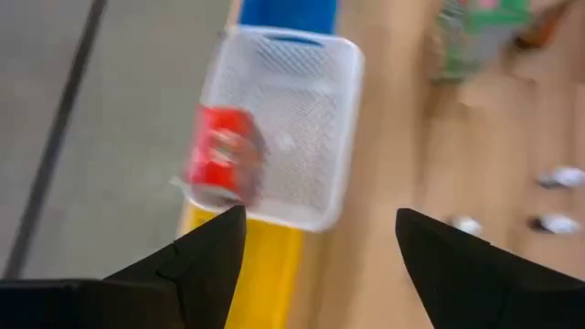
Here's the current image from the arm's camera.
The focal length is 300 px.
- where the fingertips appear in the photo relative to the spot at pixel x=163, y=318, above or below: above
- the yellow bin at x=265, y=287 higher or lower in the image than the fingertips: lower
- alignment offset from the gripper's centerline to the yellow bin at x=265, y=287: left 4.5 centimetres, then down 19.3 centimetres
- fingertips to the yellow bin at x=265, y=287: 26.7 centimetres
